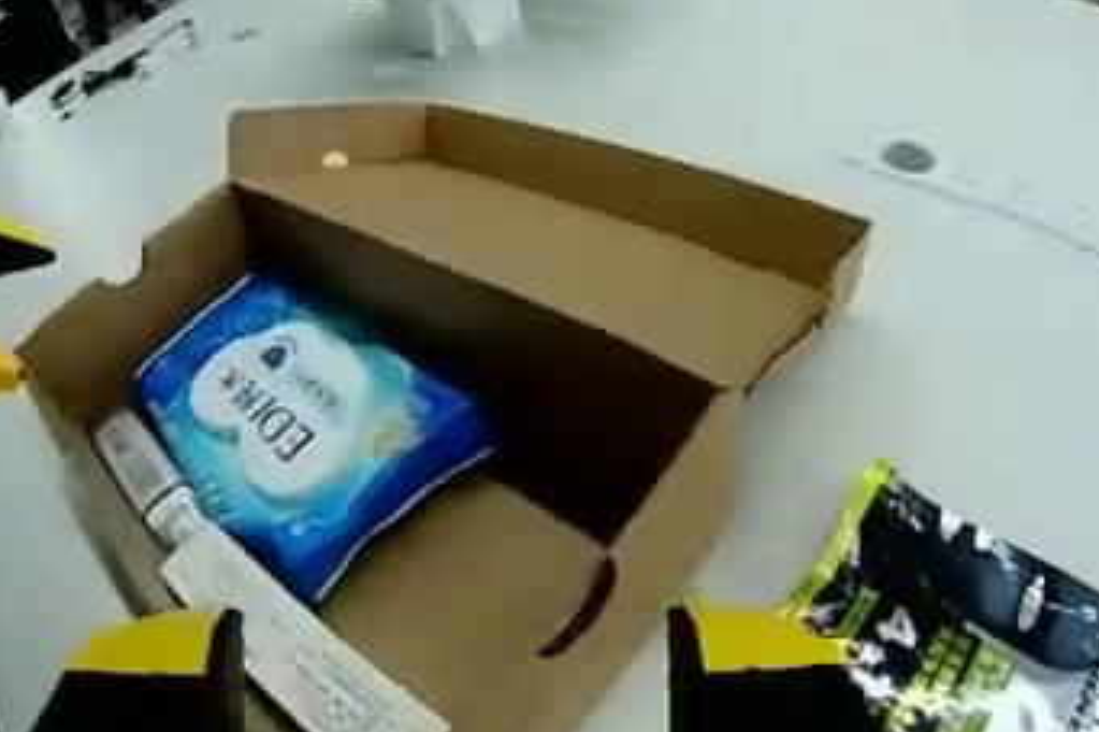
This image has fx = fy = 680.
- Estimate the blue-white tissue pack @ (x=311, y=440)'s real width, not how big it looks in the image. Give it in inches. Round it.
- To grasp the blue-white tissue pack @ (x=311, y=440), the gripper must open about 4 inches.
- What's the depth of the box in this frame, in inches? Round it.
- The box is at a depth of 11 inches.
